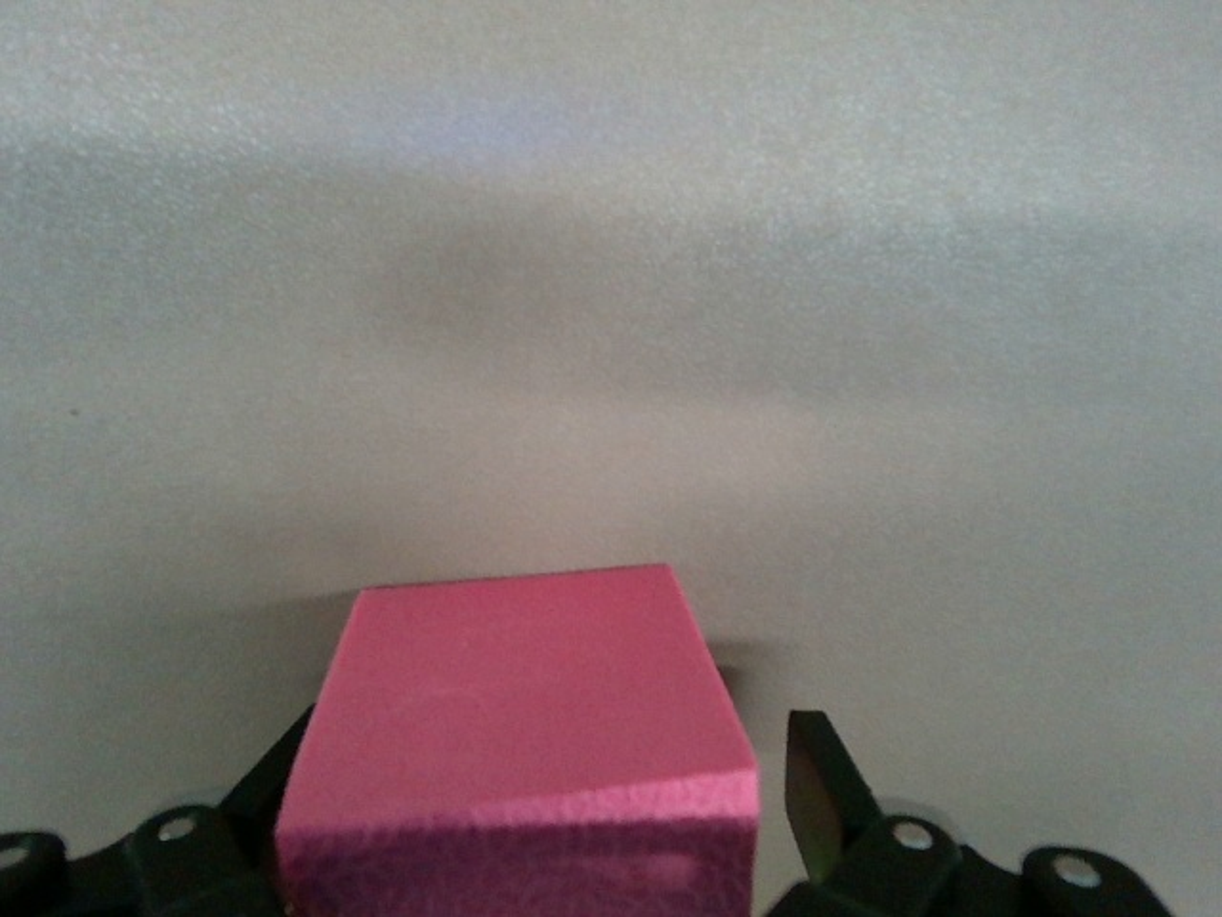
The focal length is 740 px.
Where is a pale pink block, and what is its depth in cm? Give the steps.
Location: (524, 749)
Edges: (304, 741), (747, 741)
Size in pixels = 747 - 304 = 443 px
Actual size ~ 6.0 cm
Depth = focal length * actual size / size in pixels = 740 * 6.0 / 443 = 10.0 cm
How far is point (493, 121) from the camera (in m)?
0.116
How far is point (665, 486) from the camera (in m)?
0.139
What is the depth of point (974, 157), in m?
0.126
